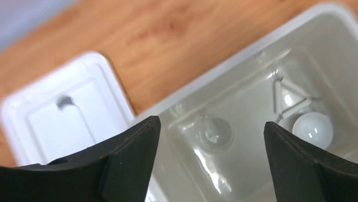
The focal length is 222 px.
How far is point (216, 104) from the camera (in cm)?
37.5
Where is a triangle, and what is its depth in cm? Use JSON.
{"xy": [291, 101], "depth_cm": 37.0}
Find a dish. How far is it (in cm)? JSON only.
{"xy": [312, 129], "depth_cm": 34.9}
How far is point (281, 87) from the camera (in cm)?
37.1
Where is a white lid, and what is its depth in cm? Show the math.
Pixel: (67, 118)
Endpoints: (7, 138), (120, 85)
Apparent span = sqrt((120 - 7)^2 + (138 - 85)^2) = 125 px
Physical span: about 23.0 cm
Depth = focal length * physical span / apparent span = 222 * 23.0 / 125 = 40.8 cm
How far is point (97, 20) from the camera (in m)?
0.40
